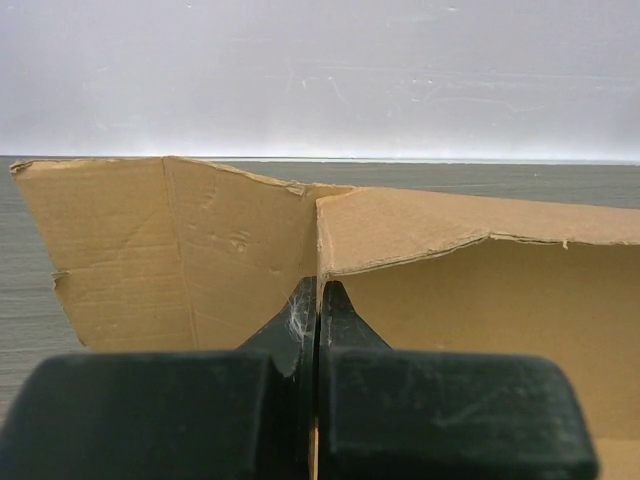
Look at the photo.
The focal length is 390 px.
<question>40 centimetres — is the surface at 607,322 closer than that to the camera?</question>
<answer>Yes.</answer>
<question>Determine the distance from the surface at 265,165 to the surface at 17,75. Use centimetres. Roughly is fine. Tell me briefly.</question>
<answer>Straight line: 25 centimetres.</answer>
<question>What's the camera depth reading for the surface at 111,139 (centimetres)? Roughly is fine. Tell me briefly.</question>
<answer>Maybe 43 centimetres.</answer>
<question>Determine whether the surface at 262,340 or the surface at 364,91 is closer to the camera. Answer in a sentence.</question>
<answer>The surface at 262,340 is closer.</answer>
